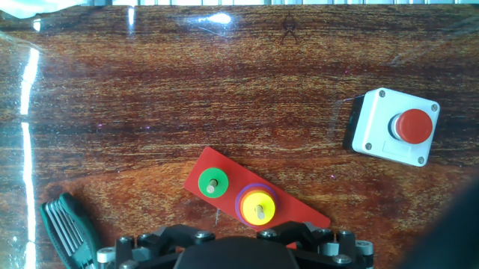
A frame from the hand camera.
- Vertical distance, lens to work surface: 0.416 m
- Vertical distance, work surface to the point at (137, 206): 0.000 m
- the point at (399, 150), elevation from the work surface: 0.068 m
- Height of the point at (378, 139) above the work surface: 0.068 m
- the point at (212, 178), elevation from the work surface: 0.042 m
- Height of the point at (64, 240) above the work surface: 0.016 m
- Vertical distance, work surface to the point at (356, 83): 0.000 m
